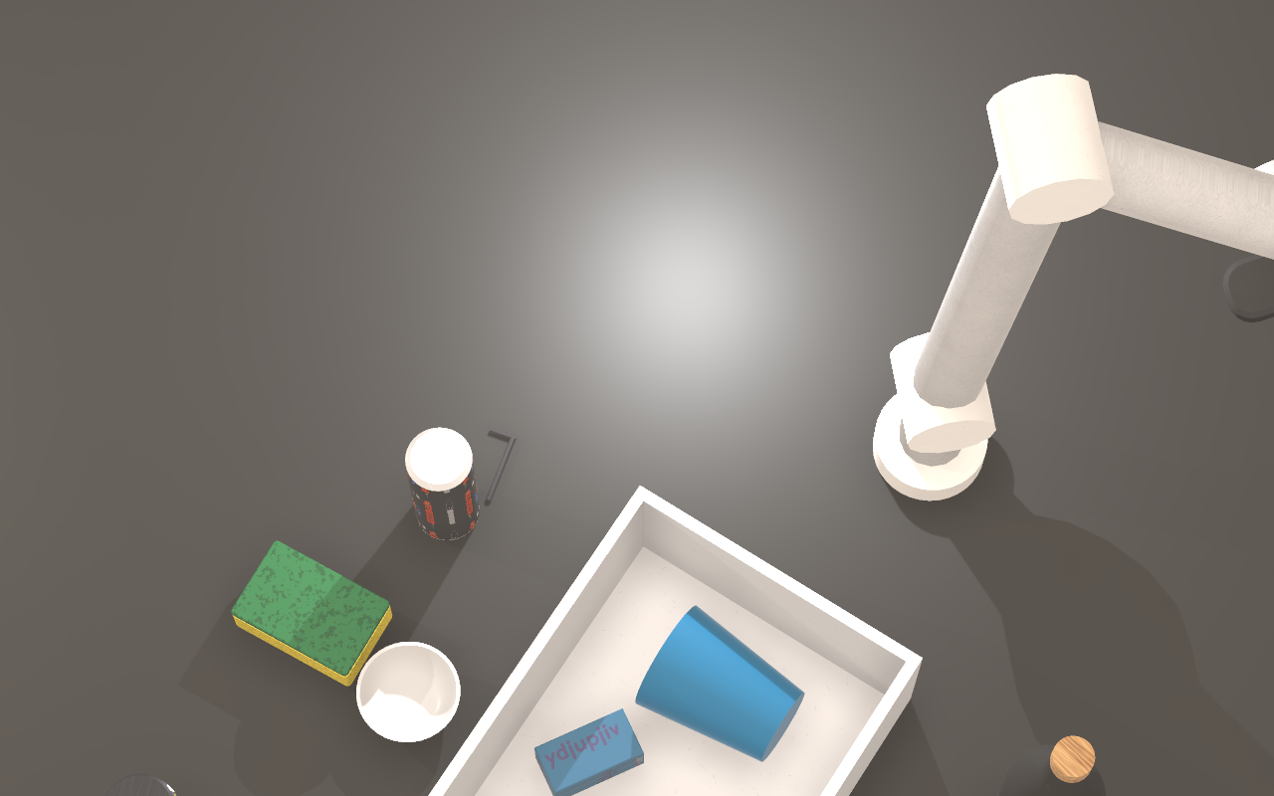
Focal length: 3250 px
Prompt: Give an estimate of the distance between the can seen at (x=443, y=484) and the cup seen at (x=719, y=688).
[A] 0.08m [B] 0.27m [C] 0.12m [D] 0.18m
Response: [B] 0.27m

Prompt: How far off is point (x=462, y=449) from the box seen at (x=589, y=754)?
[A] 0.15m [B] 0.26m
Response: [B] 0.26m

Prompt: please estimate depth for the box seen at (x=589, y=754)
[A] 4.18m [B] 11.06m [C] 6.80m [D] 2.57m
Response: [D] 2.57m

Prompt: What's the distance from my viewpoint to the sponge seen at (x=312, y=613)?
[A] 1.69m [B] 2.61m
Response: [B] 2.61m

